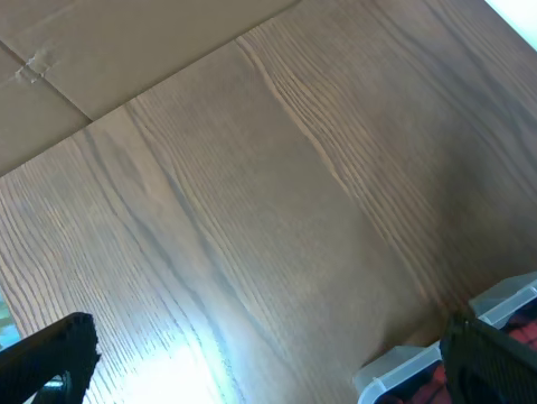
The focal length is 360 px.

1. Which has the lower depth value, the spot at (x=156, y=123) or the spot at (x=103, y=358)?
The spot at (x=103, y=358).
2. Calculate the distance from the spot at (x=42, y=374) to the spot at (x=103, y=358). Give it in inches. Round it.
17 in.
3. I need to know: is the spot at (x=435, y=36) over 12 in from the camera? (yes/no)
Yes.
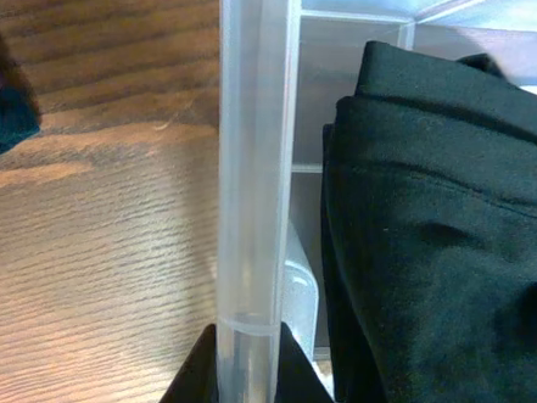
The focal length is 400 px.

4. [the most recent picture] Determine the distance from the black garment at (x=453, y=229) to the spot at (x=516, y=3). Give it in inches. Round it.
4 in.
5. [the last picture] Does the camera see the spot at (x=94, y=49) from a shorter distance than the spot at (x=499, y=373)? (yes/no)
Yes.
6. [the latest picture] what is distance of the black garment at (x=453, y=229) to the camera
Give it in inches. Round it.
7 in.
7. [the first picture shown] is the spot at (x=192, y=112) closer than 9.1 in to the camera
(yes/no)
No.
